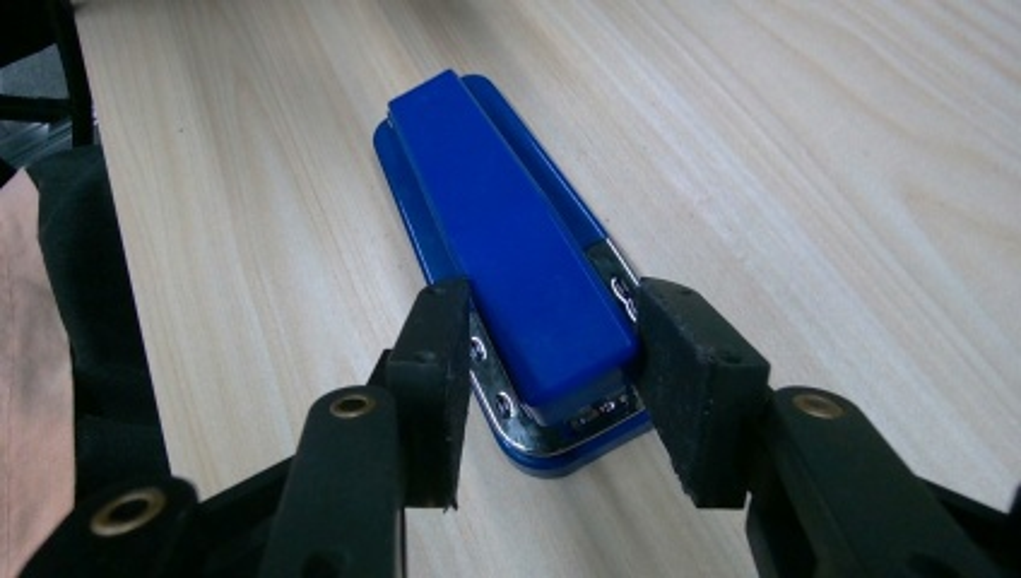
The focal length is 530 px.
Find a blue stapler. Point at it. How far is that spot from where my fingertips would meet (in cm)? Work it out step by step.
Where the fingertips would meet: at (551, 319), depth ≈ 11.2 cm
Blue stapler: at (504, 229), depth ≈ 10.3 cm
Ahead = object depth - fingertip depth = 10.3 - 11.2 = -0.9 cm
Right of the fingertips ≈ -1.0 cm
Down from the fingertips ≈ -1.8 cm
Straight-line distance = √(ahead² + right² + down²) = √((-0.9)² + (-1.0)² + (-1.8)²) = 2.2 cm
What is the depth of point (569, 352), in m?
0.095
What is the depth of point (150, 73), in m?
0.239
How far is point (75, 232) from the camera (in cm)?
22.6
